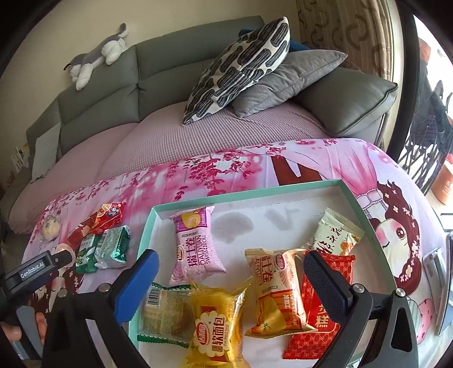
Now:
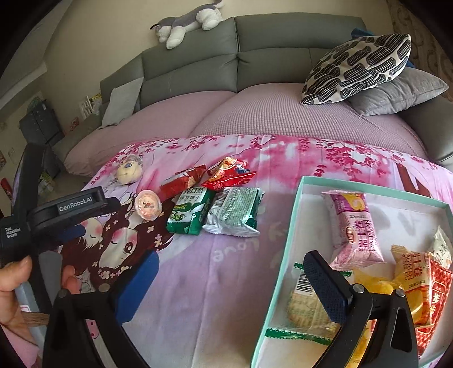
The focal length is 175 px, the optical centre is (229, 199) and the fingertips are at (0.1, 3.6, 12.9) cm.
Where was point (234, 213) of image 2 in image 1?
[107, 251]
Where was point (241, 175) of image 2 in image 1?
[111, 218]
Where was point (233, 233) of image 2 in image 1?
[113, 266]
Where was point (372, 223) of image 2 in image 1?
[208, 236]
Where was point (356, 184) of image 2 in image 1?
[201, 199]
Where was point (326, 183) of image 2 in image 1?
[174, 206]
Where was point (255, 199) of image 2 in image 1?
[121, 236]
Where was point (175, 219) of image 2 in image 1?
[79, 263]
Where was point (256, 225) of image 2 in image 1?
[125, 256]
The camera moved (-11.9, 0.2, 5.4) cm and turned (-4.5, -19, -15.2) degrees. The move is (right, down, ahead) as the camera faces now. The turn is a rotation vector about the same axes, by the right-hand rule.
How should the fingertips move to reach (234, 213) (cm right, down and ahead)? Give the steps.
In image 1: (107, 251)
Lens distortion: too large to triangulate
Estimated depth ≈ 19.7 cm
Right of the camera = (x - centre x) × depth / focal length = (234 - 229) × 19.7 / 175 = 0.6 cm
Down from the camera = (y - centre y) × depth / focal length = (213 - 199) × 19.7 / 175 = 1.6 cm
Offset = (right, down, depth) - fingertips = (0.6, 1.6, 19.7) - (0.1, 3.6, 12.9) = (0.5, -2.0, 6.8) cm
Between the fingers? no
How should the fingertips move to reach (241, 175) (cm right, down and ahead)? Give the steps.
In image 1: (111, 218)
Lens distortion: too large to triangulate
Estimated depth ≈ 22.7 cm
Right of the camera = (x - centre x) × depth / focal length = (241 - 229) × 22.7 / 175 = 1.6 cm
Down from the camera = (y - centre y) × depth / focal length = (175 - 199) × 22.7 / 175 = -3.1 cm
Offset = (right, down, depth) - fingertips = (1.6, -3.1, 22.7) - (0.1, 3.6, 12.9) = (1.5, -6.7, 9.8) cm
Between the fingers? no
